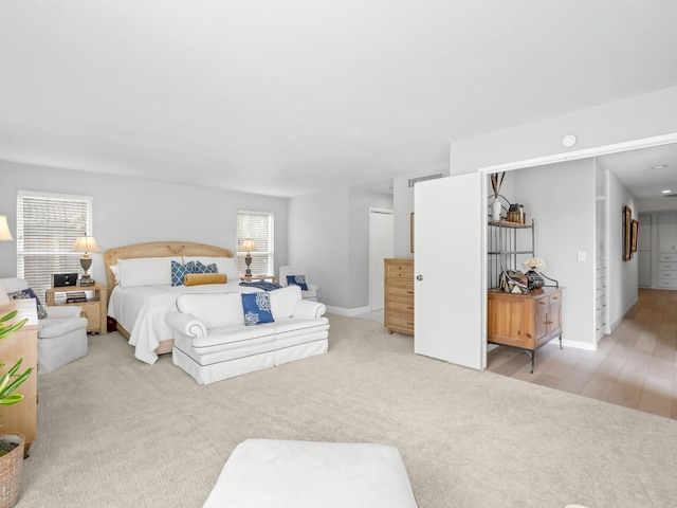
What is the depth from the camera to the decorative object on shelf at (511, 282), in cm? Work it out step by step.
Edge pixels: (498, 282), (527, 282)
True span across the view: about 32.2 cm
Apparent span = 527 - 498 = 29 px
Focal length: about 360 px
Distance from the camera = focal length * true span / apparent span = 360 * 32.2 / 29 = 399.7 cm
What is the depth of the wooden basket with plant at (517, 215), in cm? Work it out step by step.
Edge pixels: (516, 203), (516, 223)
True span across the view: about 25.5 cm
Apparent span = 223 - 203 = 20 px
Distance from the camera = focal length * true span / apparent span = 360 * 25.5 / 20 = 459.0 cm
